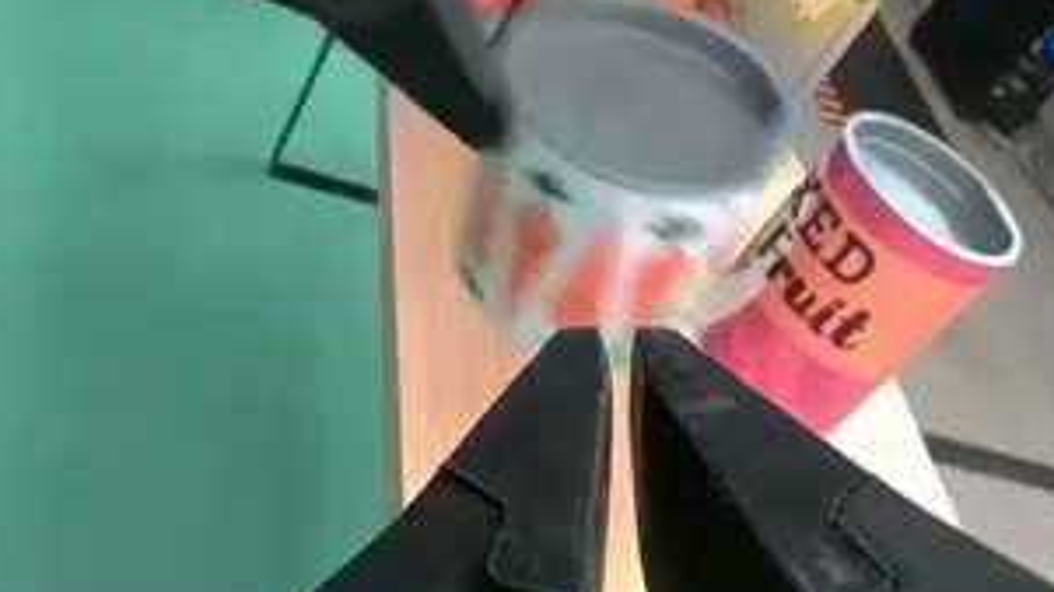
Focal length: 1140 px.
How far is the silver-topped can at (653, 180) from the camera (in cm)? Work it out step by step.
Real size ≈ 5.3 cm
Endpoints: (494, 152), (756, 198)
Size in the image = sqrt((756 - 494)^2 + (198 - 152)^2) = 266 px
Depth = focal length * real size / size in the image = 1140 * 5.3 / 266 = 22.7 cm
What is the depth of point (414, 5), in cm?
21.2
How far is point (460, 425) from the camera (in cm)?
30.0
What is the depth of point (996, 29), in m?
3.309
